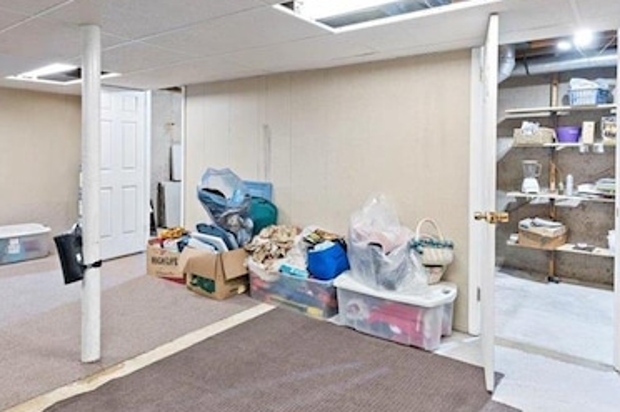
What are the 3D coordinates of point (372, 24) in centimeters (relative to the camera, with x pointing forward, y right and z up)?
(251, 37, 109)

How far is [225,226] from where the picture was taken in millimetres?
4126

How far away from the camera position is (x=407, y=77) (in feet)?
11.3

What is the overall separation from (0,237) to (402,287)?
4.41 m

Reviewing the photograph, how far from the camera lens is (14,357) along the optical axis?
8.93ft

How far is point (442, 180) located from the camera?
3.36 m

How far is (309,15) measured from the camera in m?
2.44

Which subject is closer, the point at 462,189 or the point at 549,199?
the point at 462,189

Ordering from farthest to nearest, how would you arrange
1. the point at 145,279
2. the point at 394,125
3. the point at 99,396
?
1. the point at 145,279
2. the point at 394,125
3. the point at 99,396

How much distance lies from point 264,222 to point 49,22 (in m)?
2.45

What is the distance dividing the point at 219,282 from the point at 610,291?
3738 millimetres

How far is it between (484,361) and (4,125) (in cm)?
577

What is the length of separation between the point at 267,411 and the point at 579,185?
386cm

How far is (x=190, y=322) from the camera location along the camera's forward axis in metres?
3.33

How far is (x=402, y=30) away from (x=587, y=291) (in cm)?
333

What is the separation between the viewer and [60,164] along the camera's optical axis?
580cm

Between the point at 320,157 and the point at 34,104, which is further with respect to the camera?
the point at 34,104

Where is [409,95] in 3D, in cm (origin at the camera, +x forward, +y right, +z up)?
(344, 80, 90)

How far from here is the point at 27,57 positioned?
3458 mm

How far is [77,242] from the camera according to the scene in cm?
266

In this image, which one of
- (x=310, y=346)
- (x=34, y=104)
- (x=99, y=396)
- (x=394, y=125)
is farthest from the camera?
(x=34, y=104)

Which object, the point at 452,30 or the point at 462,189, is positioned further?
the point at 462,189

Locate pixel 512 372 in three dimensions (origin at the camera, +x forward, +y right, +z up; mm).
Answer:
(2717, 1216, -987)
